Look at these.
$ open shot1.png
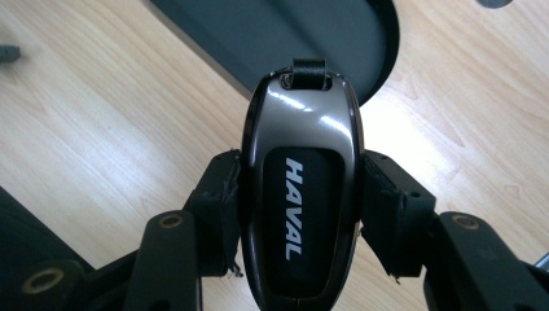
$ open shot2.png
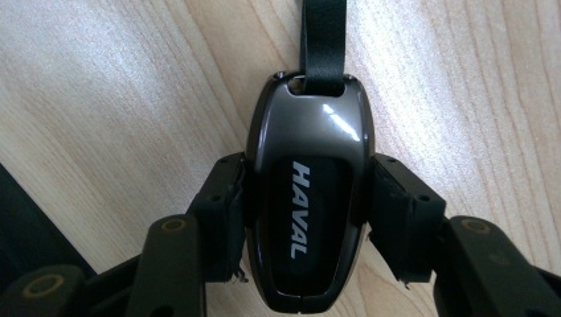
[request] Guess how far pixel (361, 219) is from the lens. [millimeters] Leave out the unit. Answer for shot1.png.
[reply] 95
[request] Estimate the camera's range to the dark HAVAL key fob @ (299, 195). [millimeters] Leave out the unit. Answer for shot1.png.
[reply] 92
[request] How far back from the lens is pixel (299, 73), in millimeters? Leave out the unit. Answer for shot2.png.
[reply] 76
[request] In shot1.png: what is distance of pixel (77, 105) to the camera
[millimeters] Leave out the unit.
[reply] 302
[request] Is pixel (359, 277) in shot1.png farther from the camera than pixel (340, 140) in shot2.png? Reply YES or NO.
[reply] YES.
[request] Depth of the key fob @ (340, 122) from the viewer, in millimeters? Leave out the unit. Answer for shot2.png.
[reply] 75
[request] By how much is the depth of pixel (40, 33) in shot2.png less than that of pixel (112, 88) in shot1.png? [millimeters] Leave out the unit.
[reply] 205
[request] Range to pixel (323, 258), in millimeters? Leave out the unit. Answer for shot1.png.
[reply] 96
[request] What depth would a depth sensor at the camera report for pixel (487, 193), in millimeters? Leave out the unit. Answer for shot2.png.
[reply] 111
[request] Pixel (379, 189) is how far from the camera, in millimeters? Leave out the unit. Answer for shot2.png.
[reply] 80
